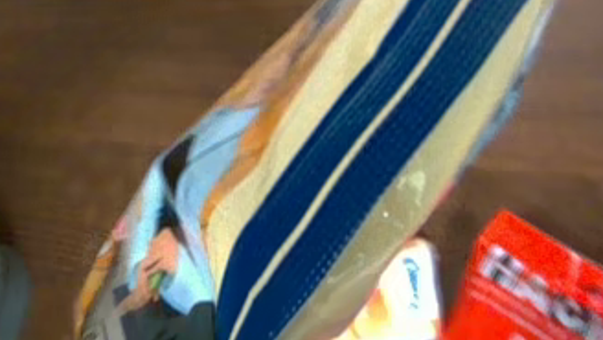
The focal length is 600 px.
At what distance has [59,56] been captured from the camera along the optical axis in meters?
0.515

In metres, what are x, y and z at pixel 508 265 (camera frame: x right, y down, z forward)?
(0.106, 0.049, 0.330)

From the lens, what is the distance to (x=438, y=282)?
34.6 cm

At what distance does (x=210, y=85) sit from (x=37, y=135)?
0.168 m

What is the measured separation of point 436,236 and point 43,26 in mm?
400

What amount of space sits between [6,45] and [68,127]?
134mm

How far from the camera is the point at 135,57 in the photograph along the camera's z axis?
486mm

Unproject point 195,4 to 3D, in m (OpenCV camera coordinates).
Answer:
(-0.088, -0.137, 0.481)

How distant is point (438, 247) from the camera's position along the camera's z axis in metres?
0.373

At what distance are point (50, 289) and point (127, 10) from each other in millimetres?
243

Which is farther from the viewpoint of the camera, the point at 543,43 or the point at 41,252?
the point at 41,252

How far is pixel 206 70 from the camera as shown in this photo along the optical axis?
1.508 feet

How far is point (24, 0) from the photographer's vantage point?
1.806ft

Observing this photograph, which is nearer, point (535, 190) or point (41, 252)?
point (535, 190)

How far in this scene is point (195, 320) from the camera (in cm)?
8.5

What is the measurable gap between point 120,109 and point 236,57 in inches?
4.22

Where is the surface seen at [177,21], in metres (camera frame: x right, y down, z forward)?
(-0.103, -0.124, 0.482)

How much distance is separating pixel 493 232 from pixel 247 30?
0.768ft

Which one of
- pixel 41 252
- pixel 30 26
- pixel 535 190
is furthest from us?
pixel 30 26

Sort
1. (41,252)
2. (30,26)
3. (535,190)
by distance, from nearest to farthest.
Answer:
(535,190) < (41,252) < (30,26)

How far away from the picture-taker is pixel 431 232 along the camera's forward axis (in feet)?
1.233

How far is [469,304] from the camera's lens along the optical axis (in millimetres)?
331
